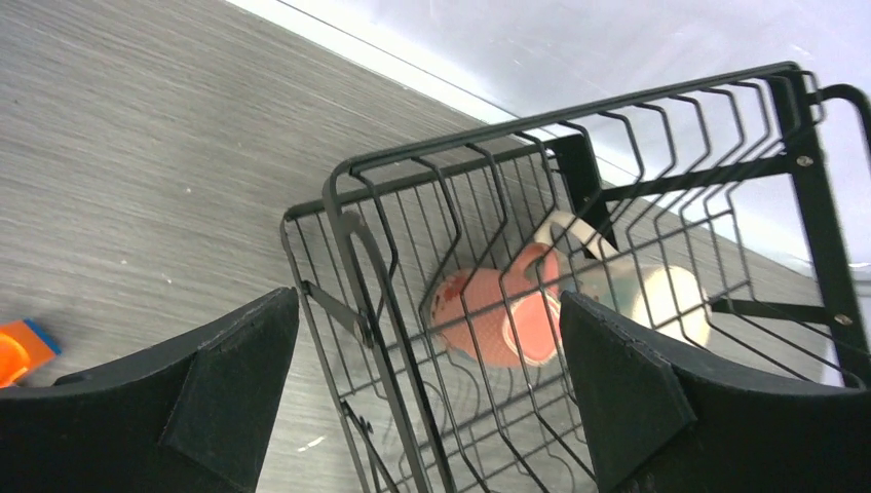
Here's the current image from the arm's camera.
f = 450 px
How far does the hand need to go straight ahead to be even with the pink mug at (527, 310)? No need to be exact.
0.08 m forward.

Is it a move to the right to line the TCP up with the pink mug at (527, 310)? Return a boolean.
True

